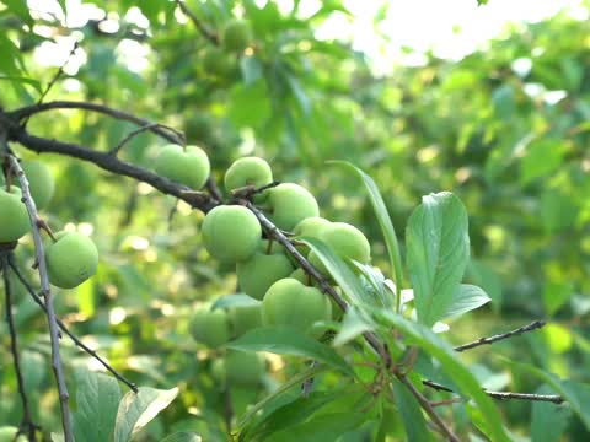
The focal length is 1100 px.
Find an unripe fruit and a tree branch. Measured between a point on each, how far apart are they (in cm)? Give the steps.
Unripe fruit: at (294, 305), depth ≈ 59.6 cm
Tree branch: at (65, 329), depth ≈ 66.4 cm
Difference in the image plane ≈ 13.4 cm
Depth difference = 66.4 - 59.6 = 6.8 cm
Distance = sqrt(difference in the image plane^2 + depth difference^2) = sqrt(13.4^2 + 6.8^2) = 15.0 cm
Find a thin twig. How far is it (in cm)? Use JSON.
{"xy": [502, 393], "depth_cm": 59.4}
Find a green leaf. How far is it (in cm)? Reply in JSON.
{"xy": [381, 221], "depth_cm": 59.7}
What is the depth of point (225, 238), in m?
0.629
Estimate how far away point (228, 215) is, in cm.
63.0
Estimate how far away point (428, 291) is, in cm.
59.1
